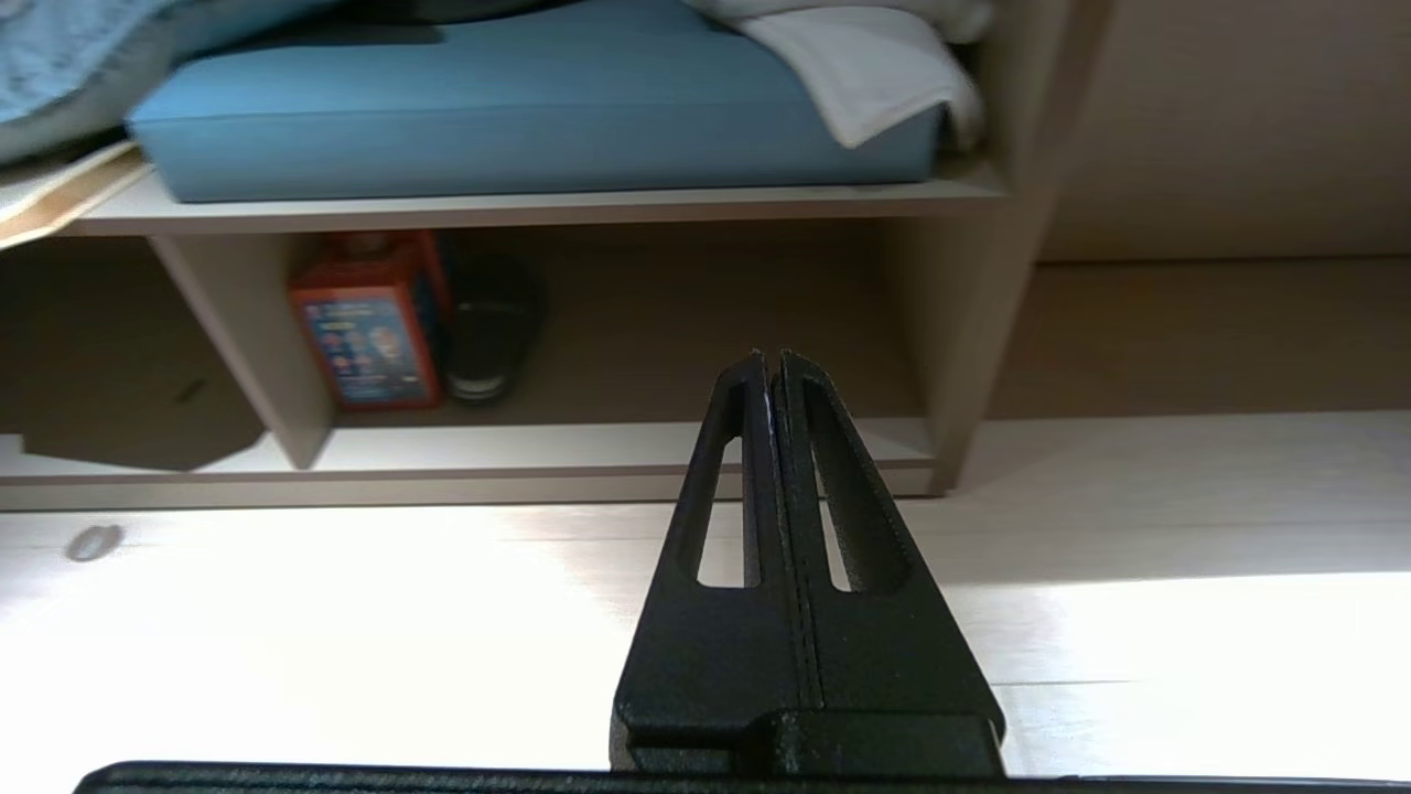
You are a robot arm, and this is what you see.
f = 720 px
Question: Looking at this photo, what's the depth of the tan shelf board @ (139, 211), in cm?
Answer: 65.3

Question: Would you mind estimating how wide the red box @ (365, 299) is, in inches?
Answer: 6.0

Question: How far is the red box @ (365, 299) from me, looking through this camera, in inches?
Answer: 33.2

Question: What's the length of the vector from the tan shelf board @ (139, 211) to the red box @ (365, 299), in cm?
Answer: 23.1

